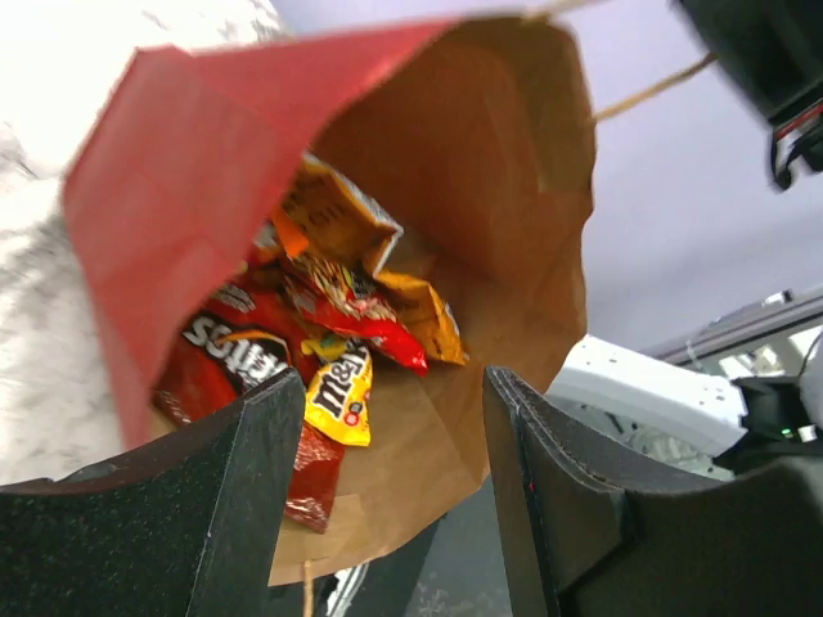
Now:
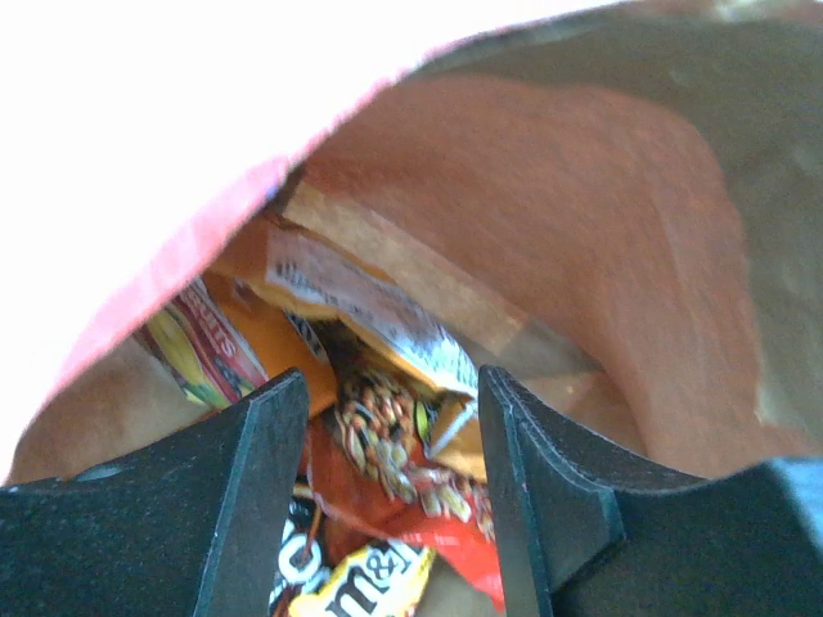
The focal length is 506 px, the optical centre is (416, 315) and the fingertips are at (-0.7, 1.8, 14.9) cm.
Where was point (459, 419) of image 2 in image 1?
[386, 250]
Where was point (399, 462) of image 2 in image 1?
[341, 299]
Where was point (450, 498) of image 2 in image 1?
[379, 310]
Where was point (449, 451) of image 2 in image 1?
[383, 272]
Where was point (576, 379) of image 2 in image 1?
[426, 260]
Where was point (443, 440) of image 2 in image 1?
[379, 265]
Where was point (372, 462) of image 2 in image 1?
[328, 295]
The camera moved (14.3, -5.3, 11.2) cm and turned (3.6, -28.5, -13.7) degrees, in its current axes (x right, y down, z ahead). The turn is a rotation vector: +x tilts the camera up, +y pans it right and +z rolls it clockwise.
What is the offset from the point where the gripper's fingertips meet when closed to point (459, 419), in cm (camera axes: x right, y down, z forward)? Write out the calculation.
Match in image 1: (386, 250)
Lens distortion: small
Corrected for the turn = (386, 250) rotated by (-3.6, 28.5, 13.7) degrees = (665, 304)
Parallax in x = 665 - 459 = 206 px
Pixels from centre = 665 - 416 = 249 px
Depth = (focal length * move right - pixels from centre * move ahead) / parallax = (506 * 14.3 - 249 * 11.2) / 206 = (7235.8 - 2788.8) / 206 = 4447 / 206 = 21.6 cm
Right of the camera = (x - centre x) * depth / focal length = (459 - 416) * 21.6 / 506 = 1.8 cm
Down from the camera = (y - centre y) * depth / focal length = (419 - 315) * 21.6 / 506 = 4.4 cm
Offset = (right, down, depth) - fingertips = (1.8, 4.4, 21.6) - (-0.7, 1.8, 14.9) = (2.5, 2.6, 6.7) cm
Would closing now pinch that exact spot? no
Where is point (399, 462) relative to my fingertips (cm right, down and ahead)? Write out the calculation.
Match in image 1: (341, 299)
Lens distortion: small
Corrected for the turn = (341, 299) rotated by (-3.6, 28.5, 13.7) degrees = (601, 345)
Parallax in x = 601 - 399 = 202 px
Pixels from centre = 601 - 416 = 185 px
Depth = (focal length * move right - pixels from centre * move ahead) / parallax = (506 * 14.3 - 185 * 11.2) / 202 = (7235.8 - 2072) / 202 = 5163.8 / 202 = 25.6 cm
Right of the camera = (x - centre x) * depth / focal length = (399 - 416) * 25.6 / 506 = -0.9 cm
Down from the camera = (y - centre y) * depth / focal length = (462 - 315) * 25.6 / 506 = 7.4 cm
Offset = (right, down, depth) - fingertips = (-0.9, 7.4, 25.6) - (-0.7, 1.8, 14.9) = (-0.2, 5.6, 10.7) cm
Would closing now pinch that exact spot? no
